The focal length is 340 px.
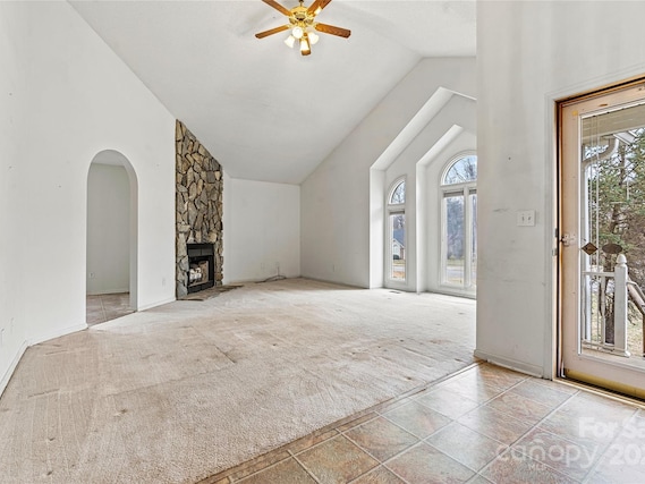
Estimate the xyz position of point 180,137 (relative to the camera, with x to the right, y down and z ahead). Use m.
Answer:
(-2.35, -1.73, 5.65)

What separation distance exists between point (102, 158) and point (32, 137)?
2.79 metres

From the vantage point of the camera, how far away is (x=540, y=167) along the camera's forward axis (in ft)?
7.83

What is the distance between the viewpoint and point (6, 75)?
255 cm

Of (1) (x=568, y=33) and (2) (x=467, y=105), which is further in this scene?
(2) (x=467, y=105)

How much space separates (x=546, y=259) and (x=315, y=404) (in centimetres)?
190

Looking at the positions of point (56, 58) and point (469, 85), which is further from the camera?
point (469, 85)

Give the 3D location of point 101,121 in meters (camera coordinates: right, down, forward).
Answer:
(-2.66, -1.45, 4.14)

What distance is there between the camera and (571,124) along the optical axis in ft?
7.66

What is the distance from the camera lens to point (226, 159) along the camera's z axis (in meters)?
6.98

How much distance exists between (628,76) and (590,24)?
45cm

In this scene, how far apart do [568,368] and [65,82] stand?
17.8 ft

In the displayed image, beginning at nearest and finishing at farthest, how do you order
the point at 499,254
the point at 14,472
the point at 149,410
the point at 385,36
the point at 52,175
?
the point at 14,472 → the point at 149,410 → the point at 499,254 → the point at 52,175 → the point at 385,36

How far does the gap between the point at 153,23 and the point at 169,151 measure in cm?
180

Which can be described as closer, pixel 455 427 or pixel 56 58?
pixel 455 427

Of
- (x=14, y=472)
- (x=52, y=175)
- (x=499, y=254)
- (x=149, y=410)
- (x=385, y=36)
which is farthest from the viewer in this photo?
(x=385, y=36)

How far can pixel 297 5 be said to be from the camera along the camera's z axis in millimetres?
3941

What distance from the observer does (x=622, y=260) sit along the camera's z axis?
7.09 feet

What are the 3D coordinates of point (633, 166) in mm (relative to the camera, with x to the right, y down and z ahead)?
(2040, -498, 2132)

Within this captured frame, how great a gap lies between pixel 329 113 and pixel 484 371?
516 cm

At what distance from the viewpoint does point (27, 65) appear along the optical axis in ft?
10.5

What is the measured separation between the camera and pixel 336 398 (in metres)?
2.13

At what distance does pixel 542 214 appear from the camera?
2.38 metres
